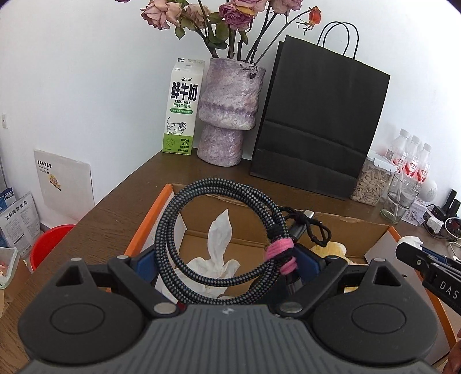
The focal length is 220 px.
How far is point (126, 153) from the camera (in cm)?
64.1
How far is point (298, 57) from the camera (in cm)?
36.4
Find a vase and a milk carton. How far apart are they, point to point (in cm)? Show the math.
Vase: at (228, 104), depth: about 41.2 cm
Milk carton: at (188, 72), depth: about 41.8 cm
Offset in the image plane: about 12.5 cm
Depth offset = 41.8 - 41.2 = 0.6 cm
Distance = sqrt(offset in the image plane^2 + depth offset^2) = sqrt(12.5^2 + 0.6^2) = 12.5 cm
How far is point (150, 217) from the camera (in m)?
0.187
